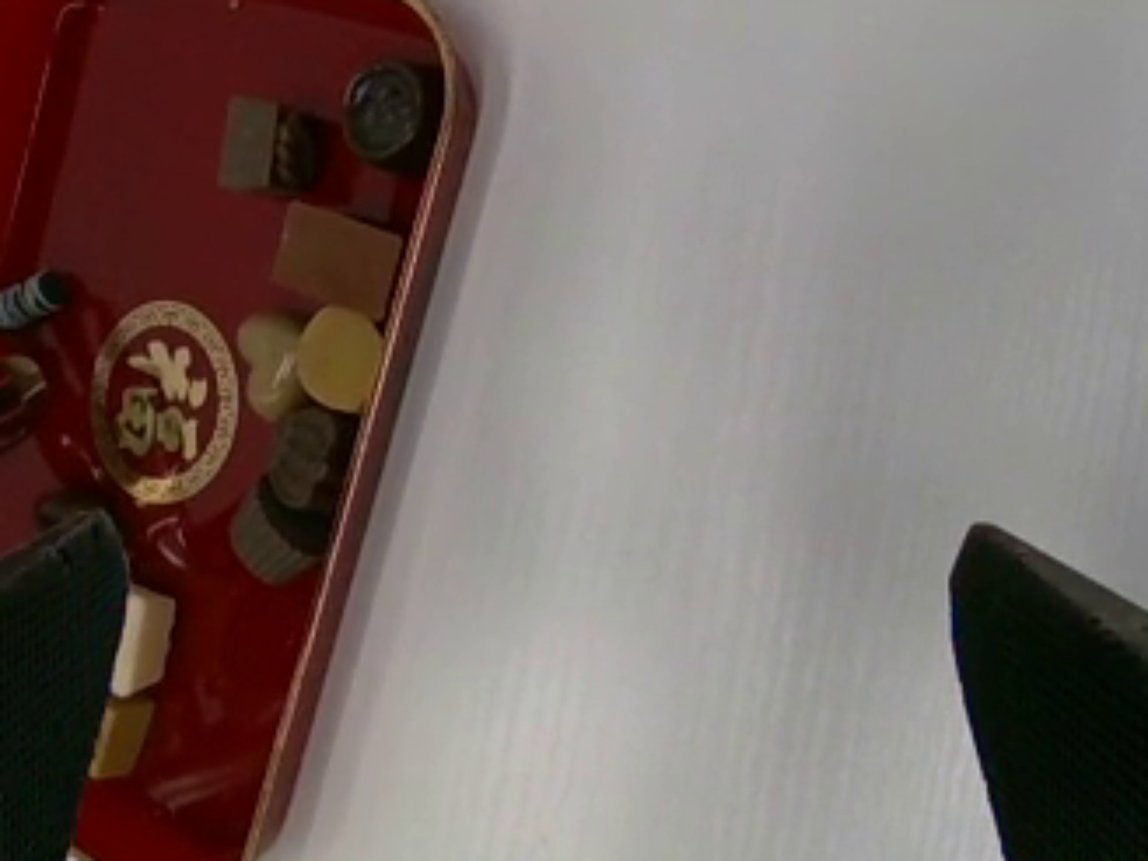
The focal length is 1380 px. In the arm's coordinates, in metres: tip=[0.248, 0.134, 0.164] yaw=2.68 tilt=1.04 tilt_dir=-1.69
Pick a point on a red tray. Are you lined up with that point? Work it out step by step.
Red tray: pixel (120, 40)
Going straight down, the gripper lands at: (906, 525)
Offset right in the picture ~ -0.221 m
Offset up in the picture ~ 0.132 m
Picture right, in the arm's axes = (cos(yaw), sin(yaw)) = (cos(2.68), sin(2.68)) = (-0.895, 0.445)
Picture up, in the arm's axes = (-sin(yaw), cos(yaw)) = (-0.445, -0.895)
Move = offset right * picture right + offset up * picture up = -0.221 * (-0.895, 0.445) + 0.132 * (-0.445, -0.895) = (0.139, -0.216) m
New position = tip + move = (0.248, 0.134) + (0.139, -0.216) = (0.387, -0.082) m
Length of the move = sqrt(0.139**2 + (-0.216)**2) = 0.257 m
Lined up (within 0.02 m)? 0.257 >= 0.02, so no
